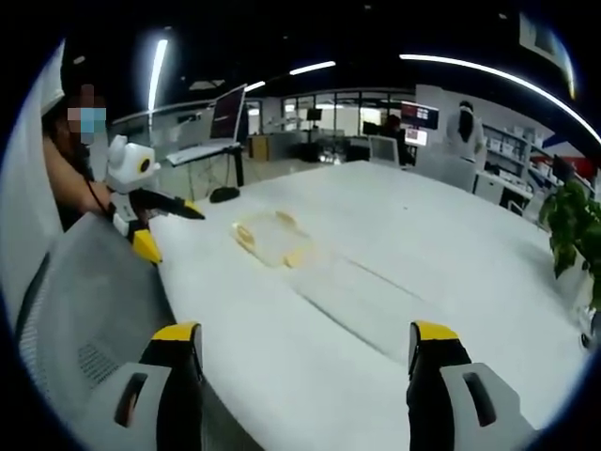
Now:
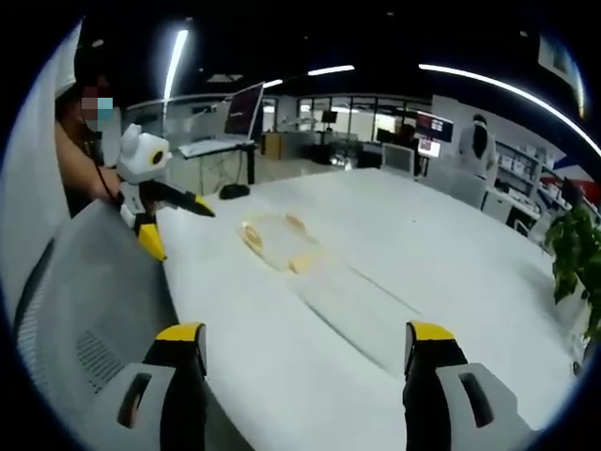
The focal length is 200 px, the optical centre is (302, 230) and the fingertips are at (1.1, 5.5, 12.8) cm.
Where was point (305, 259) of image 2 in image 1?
[298, 254]
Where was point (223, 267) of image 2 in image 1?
[217, 267]
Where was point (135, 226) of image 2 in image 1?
[129, 234]
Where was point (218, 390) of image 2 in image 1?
[221, 391]
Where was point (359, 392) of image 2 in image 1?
[363, 382]
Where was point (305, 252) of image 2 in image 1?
[297, 246]
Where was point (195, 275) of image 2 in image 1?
[191, 278]
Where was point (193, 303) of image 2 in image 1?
[190, 306]
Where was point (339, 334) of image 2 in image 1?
[339, 325]
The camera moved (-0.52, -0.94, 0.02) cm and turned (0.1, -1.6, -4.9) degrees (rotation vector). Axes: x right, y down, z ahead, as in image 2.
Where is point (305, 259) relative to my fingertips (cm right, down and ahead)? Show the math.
In image 1: (298, 254)
Lens distortion: small
With the camera's turn undone = (298, 254) rotated by (-0.1, 1.6, 4.9) degrees = (302, 254)
Disparity in y = 254 - 259 = -5 px, too small to triangulate
Depth by eye ~ 34.5 cm
Right of the camera = (x - centre x) * depth / focal length = (305 - 302) * 34.5 / 200 = 0.5 cm
Down from the camera = (y - centre y) * depth / focal length = (259 - 230) * 34.5 / 200 = 5.0 cm
From the fingertips = (right, down, depth) - fingertips = (0.5, 5.0, 34.5) - (1.1, 5.5, 12.8) = (-0.6, -0.5, 21.7) cm
Would closing now pinch that exact spot? no
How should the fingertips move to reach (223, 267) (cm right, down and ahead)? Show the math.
In image 1: (217, 267)
Lens distortion: small
With the camera's turn undone = (217, 267) rotated by (-0.1, 1.6, 4.9) degrees = (221, 260)
Disparity in y = 260 - 267 = -7 px, too small to triangulate
Depth by eye ~ 31.0 cm
Right of the camera ~ -13.2 cm
Down from the camera ~ 6.2 cm
From the fingertips = (right, down, depth) - fingertips = (-13.2, 6.2, 31.0) - (1.1, 5.5, 12.8) = (-14.3, 0.7, 18.2) cm
Would closing now pinch that exact spot? no
